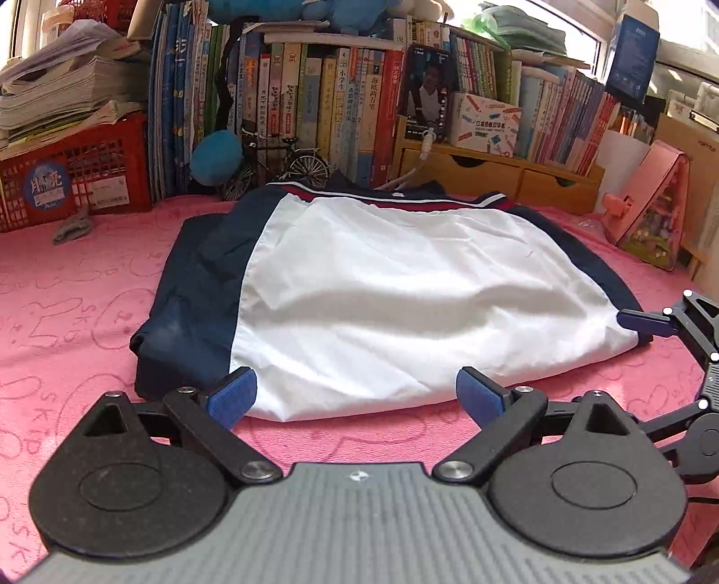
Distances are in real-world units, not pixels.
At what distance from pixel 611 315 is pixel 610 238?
351 millimetres

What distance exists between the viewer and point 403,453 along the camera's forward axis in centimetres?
17.4

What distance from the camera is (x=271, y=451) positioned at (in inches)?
6.43

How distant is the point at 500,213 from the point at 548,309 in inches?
5.75

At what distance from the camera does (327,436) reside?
17.6 cm

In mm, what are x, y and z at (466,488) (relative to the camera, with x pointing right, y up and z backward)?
(20, -37, -53)

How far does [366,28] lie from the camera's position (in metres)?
0.388

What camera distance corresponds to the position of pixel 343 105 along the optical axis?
1.457 ft

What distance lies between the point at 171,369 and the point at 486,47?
25.32 inches

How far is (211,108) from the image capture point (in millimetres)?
365

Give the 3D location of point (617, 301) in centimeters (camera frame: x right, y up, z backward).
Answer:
(29.4, -1.2, -29.9)

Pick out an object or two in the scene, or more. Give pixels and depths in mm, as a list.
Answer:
- pink blanket [90,305]: 227 mm
- white-and-navy jacket [396,296]: 219 mm

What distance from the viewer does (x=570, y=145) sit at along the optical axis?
0.557 meters

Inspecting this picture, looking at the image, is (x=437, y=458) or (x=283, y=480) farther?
(x=437, y=458)

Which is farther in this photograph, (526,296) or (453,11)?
(453,11)

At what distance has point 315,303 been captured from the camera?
222 mm

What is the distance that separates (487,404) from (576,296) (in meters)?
0.222

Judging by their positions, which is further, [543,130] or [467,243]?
[543,130]
